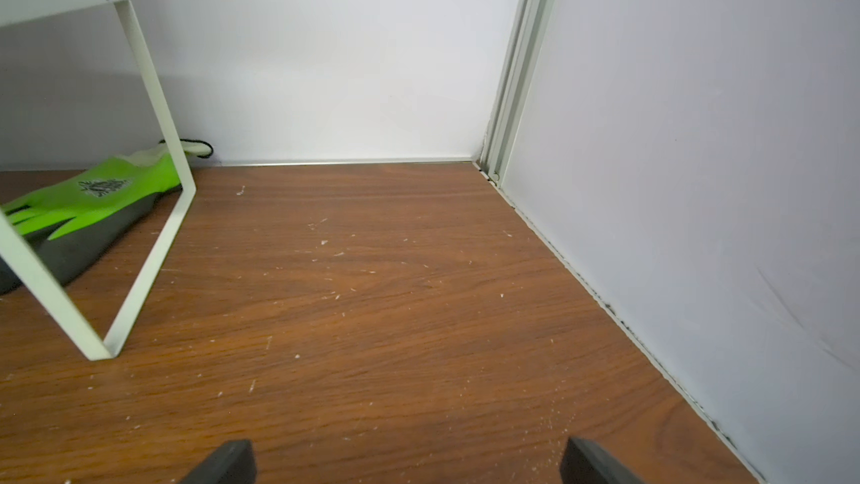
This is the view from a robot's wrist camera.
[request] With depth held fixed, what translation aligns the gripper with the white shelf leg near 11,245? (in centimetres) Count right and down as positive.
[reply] (-18, -3)
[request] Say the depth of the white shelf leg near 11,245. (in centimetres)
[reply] 16
